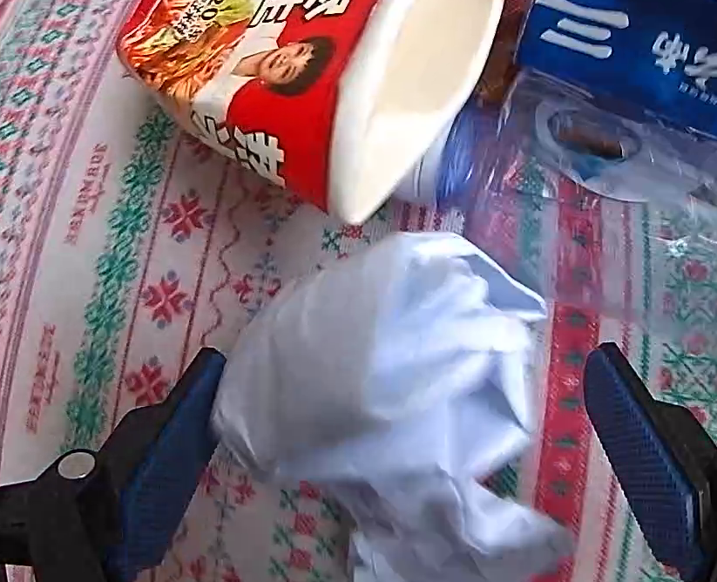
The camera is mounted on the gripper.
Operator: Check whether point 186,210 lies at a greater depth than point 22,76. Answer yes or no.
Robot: No
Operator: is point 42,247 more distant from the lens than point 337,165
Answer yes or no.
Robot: Yes
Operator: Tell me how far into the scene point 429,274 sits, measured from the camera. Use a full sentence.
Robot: Point 429,274 is at a depth of 8.8 cm.
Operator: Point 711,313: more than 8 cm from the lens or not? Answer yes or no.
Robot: Yes
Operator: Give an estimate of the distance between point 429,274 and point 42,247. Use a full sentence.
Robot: From point 429,274 to point 42,247 it is 16.4 cm.
